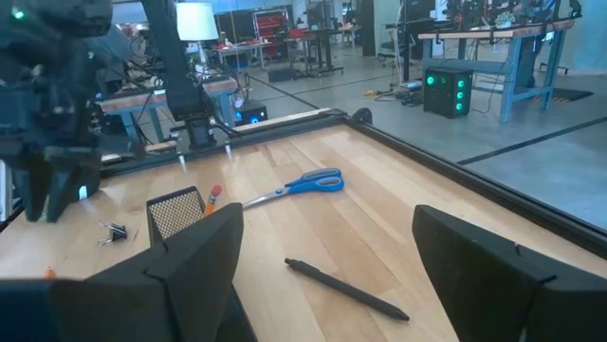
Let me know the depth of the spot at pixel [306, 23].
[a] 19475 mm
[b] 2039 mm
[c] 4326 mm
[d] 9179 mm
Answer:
[c]
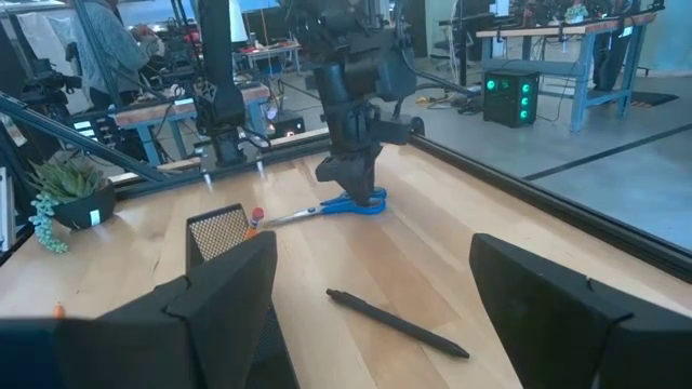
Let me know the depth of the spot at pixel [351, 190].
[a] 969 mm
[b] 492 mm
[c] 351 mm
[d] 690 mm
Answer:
[b]
